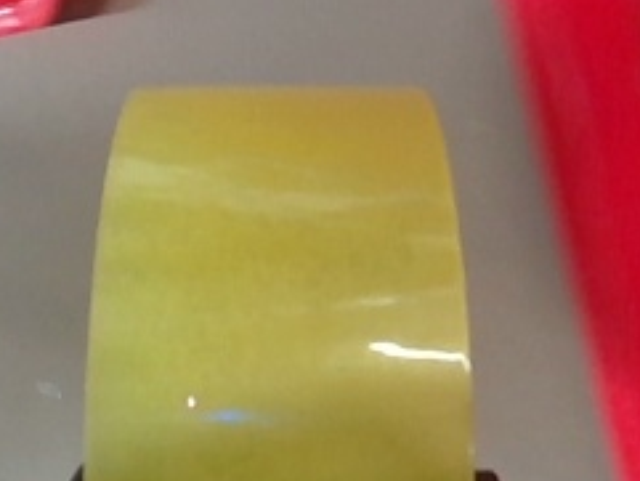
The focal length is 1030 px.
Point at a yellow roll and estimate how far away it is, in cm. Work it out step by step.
Location: (280, 370)
Opposite edges: (88, 426), (468, 426)
Apparent size = 468 − 88 = 380 px
True size ≈ 4.7 cm
Distance = focal length × true size / apparent size = 1030 × 4.7 / 380 = 12.7 cm
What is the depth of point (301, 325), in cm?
12.8
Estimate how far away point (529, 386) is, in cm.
37.8
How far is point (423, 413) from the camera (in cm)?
12.7
